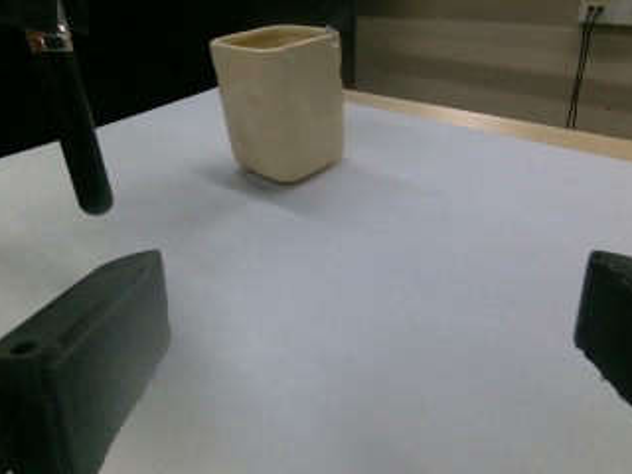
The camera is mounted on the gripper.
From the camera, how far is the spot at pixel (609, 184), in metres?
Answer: 0.314
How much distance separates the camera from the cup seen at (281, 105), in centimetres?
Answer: 31.7
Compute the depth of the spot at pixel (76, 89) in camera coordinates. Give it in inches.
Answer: 7.8
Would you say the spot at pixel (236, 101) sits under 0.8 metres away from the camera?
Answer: Yes
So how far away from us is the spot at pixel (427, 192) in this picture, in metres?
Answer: 0.331
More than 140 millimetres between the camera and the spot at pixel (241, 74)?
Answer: Yes
